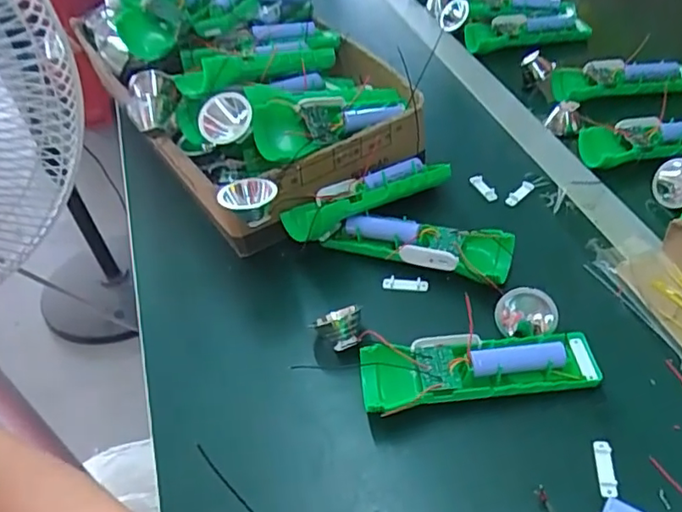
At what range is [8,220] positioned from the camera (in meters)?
0.615

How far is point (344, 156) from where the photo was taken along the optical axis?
1.775 feet

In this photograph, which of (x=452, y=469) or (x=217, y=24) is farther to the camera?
(x=217, y=24)

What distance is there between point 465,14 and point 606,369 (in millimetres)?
615

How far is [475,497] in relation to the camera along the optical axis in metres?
0.366

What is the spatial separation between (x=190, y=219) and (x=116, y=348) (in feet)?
3.262

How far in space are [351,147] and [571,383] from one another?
276 millimetres

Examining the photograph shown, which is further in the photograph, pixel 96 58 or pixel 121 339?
pixel 121 339

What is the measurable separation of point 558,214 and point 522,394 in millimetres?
211

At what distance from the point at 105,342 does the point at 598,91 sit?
1275mm

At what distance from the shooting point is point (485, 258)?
505mm

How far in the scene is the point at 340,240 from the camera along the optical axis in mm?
528

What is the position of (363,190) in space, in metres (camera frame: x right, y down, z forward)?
(0.020, -0.057, 0.522)

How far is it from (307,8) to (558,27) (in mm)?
350

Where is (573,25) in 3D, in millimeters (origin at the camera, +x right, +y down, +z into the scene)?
(325, -321, 827)

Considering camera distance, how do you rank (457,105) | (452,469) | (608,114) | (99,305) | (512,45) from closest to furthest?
1. (452,469)
2. (608,114)
3. (457,105)
4. (512,45)
5. (99,305)

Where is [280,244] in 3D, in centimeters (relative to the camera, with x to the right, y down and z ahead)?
(-5.3, -1.0, 54.0)

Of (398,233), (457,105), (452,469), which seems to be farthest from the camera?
(457,105)

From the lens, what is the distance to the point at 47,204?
0.596m

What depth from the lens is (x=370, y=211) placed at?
1.750 ft

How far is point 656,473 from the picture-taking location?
0.361 metres

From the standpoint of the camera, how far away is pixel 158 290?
0.575 metres

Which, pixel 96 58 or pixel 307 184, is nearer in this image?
pixel 307 184
